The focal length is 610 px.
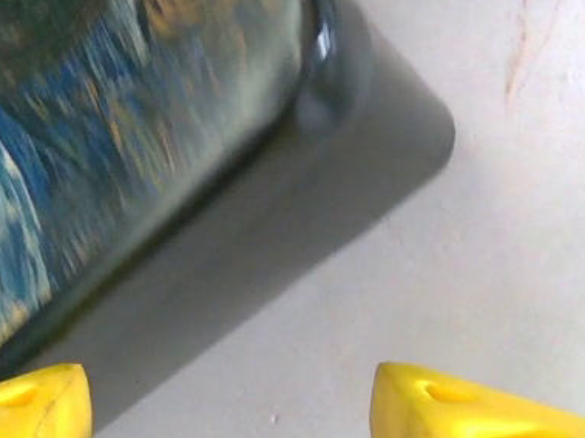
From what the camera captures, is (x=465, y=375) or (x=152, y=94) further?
(x=465, y=375)

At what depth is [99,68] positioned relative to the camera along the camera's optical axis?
0.082 m

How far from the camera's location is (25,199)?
8.8cm

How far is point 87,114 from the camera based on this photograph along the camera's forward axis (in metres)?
0.083

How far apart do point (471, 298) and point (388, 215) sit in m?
0.027

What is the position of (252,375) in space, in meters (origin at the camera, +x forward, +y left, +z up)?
(0.167, 0.011, -0.042)

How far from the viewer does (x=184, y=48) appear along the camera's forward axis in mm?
76

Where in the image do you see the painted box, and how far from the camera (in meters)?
(34,79), 0.088 meters

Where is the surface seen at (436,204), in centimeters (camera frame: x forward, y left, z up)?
(14.8, -3.3, 0.4)

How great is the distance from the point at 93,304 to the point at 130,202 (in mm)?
18

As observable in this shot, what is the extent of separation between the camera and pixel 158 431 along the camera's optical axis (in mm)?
179

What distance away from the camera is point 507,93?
14.2 centimetres

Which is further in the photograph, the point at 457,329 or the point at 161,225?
the point at 457,329

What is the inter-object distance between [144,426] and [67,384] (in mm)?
106

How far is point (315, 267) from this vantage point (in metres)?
0.156

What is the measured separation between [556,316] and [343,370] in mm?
50

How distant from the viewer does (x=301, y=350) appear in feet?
0.530
